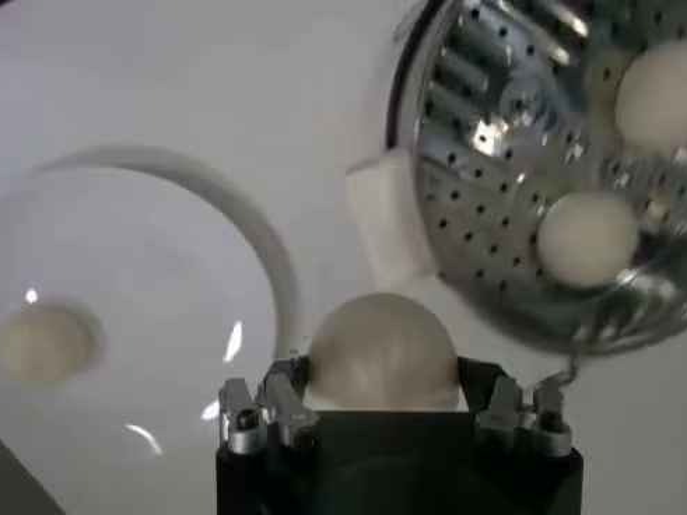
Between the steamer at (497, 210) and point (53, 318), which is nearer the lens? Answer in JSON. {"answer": "steamer at (497, 210)"}
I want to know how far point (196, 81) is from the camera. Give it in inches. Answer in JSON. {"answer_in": 17}
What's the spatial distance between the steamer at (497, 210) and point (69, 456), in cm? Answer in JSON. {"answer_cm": 53}
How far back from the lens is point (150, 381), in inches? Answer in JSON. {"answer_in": 20}
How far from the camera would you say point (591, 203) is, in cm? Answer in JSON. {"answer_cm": 34}
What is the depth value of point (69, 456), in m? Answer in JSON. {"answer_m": 0.53}
